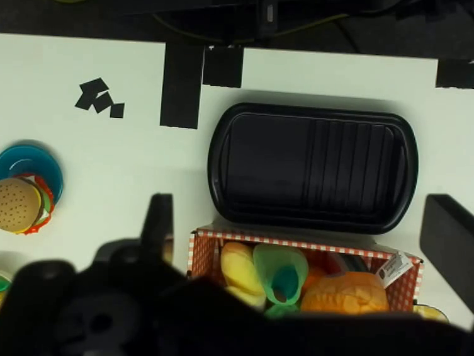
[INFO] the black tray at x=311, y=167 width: 157 millimeters
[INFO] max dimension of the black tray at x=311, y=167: 259 millimeters
